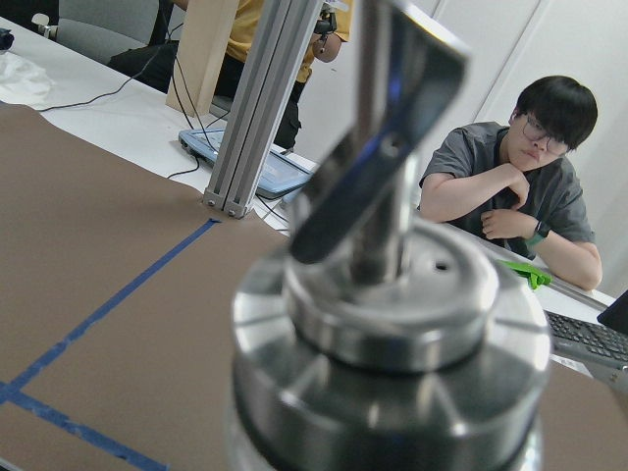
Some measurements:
[INFO] farther one between the point at [112, 215] and the point at [39, 337]: point at [112, 215]
[INFO] the point at [82, 330] range from camera (cm): 39.6
[INFO] the point at [53, 297]-to-point at [607, 408] depth gap (cm): 18.5
